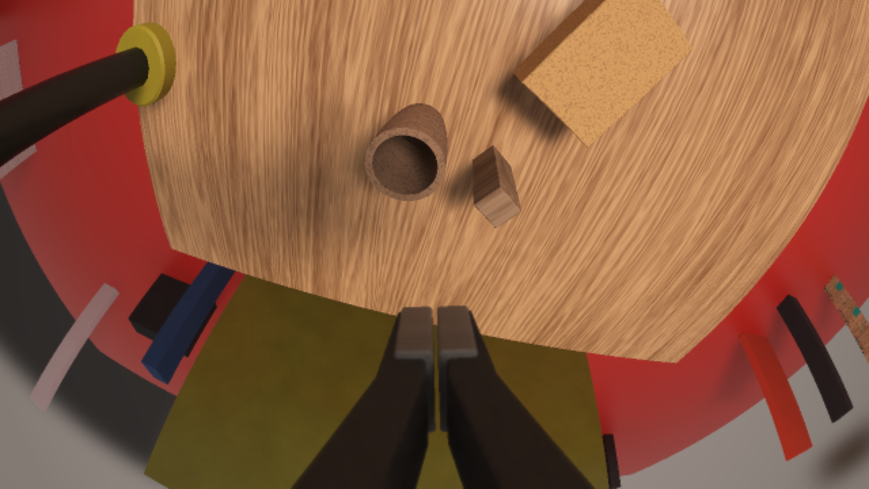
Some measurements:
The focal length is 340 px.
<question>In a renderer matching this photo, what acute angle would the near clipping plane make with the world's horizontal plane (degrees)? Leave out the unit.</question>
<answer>39</answer>
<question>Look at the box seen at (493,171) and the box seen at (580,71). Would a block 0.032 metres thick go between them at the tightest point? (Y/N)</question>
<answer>Y.</answer>
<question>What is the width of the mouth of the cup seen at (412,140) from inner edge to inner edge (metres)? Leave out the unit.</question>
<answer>0.042</answer>
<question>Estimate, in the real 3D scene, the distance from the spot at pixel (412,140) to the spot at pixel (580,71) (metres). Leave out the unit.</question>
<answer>0.146</answer>
